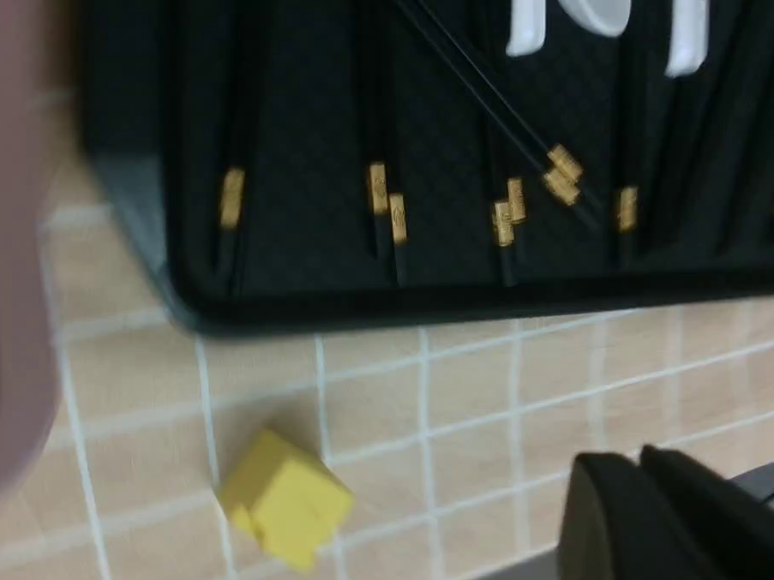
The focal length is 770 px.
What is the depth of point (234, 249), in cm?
29.0
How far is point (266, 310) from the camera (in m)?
0.302
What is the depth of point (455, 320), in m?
0.332
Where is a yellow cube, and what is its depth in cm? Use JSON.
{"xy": [285, 501], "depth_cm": 29.5}
